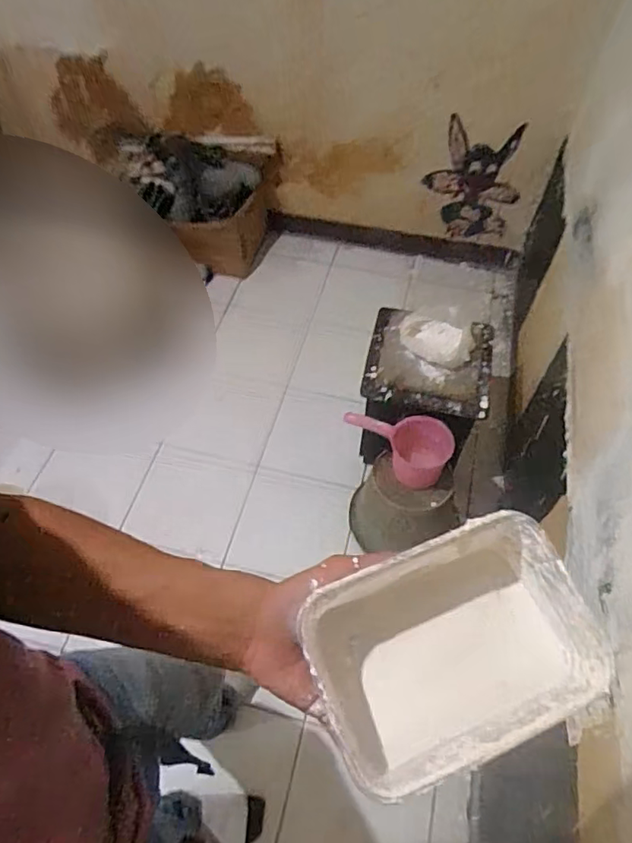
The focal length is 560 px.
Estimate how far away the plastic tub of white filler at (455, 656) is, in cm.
35.0
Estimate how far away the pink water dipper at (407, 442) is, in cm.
135.3
